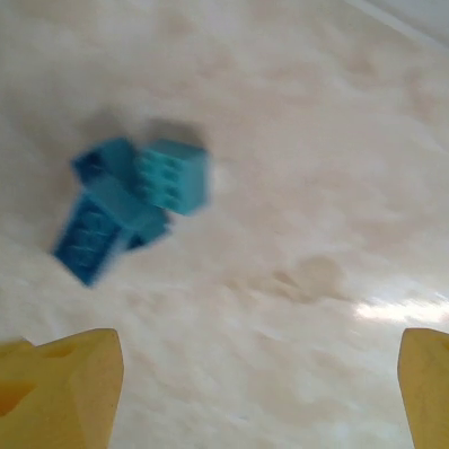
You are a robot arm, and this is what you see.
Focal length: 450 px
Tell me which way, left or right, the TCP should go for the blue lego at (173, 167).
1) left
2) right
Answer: 1
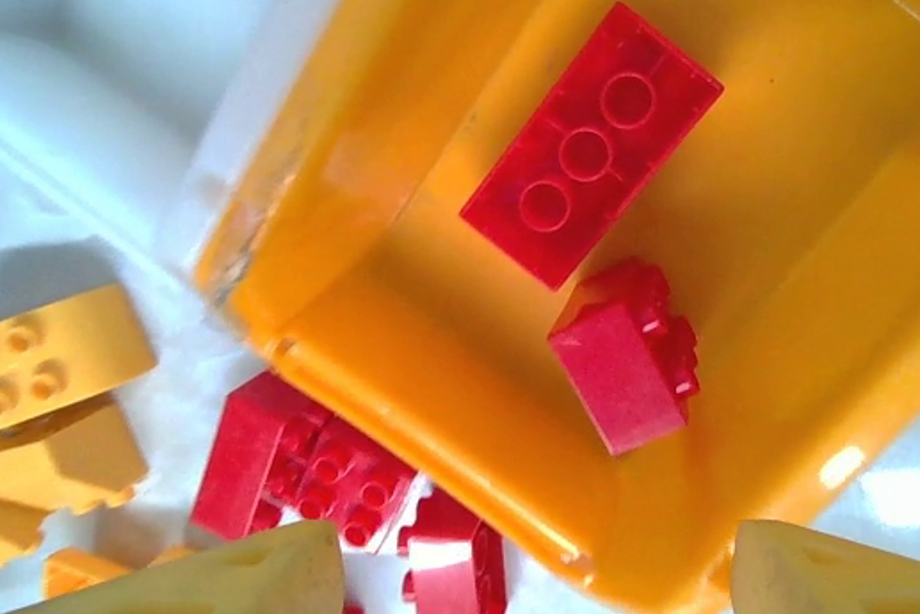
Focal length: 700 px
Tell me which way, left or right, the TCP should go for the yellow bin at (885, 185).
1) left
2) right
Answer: 2
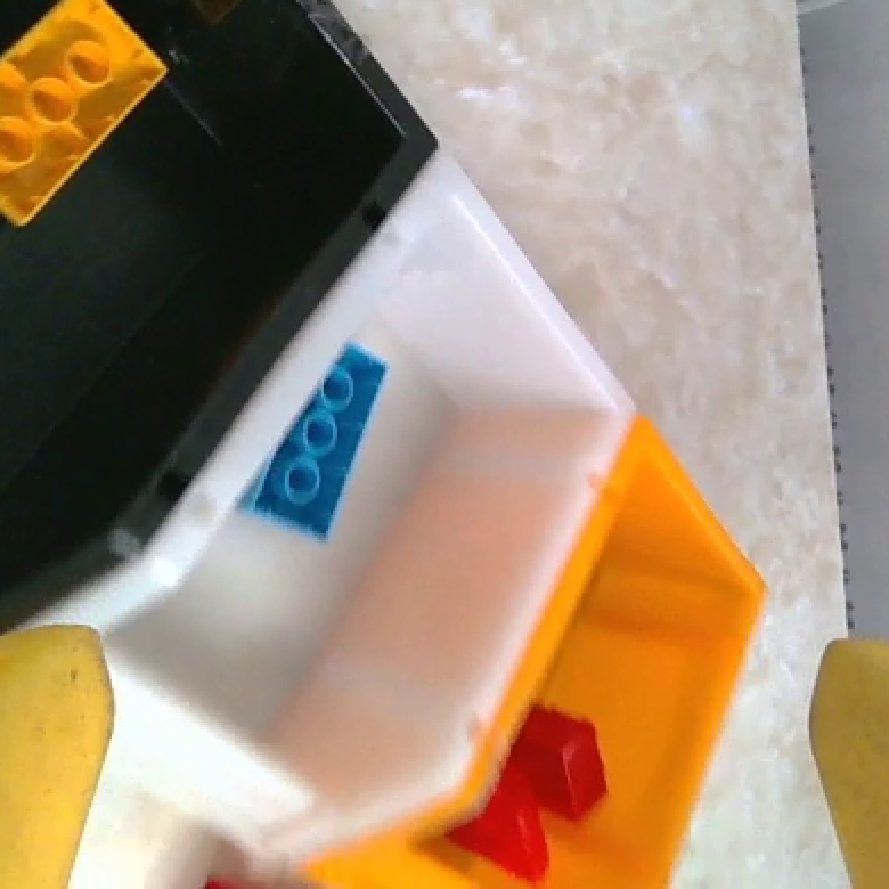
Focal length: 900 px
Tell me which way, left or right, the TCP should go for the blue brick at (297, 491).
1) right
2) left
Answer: 2
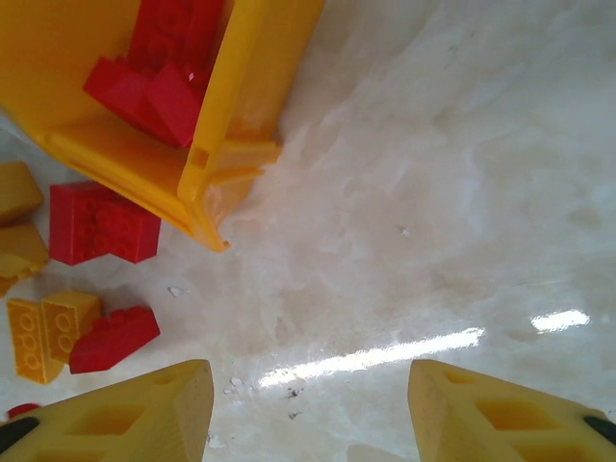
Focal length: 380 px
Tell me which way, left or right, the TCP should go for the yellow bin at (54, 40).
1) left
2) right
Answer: 1
